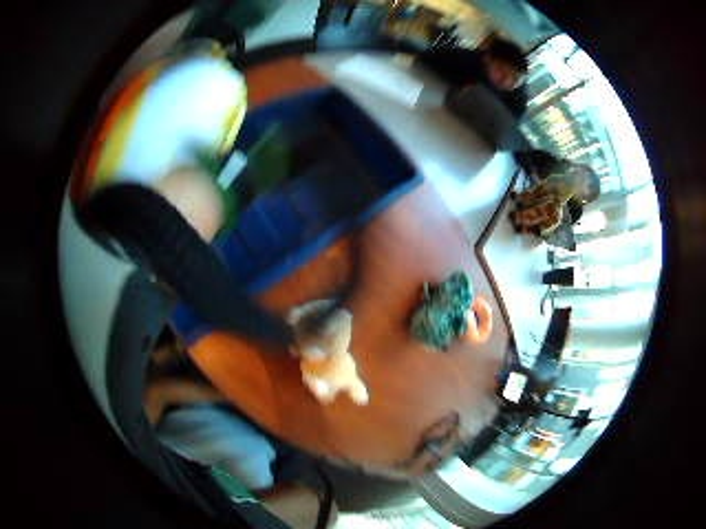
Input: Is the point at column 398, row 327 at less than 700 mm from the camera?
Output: Yes
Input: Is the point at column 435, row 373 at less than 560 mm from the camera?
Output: Yes
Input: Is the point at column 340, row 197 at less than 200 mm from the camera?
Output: No
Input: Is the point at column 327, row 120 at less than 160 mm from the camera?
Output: No
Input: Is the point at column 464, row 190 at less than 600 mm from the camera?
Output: Yes
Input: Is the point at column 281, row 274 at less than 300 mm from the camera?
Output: Yes
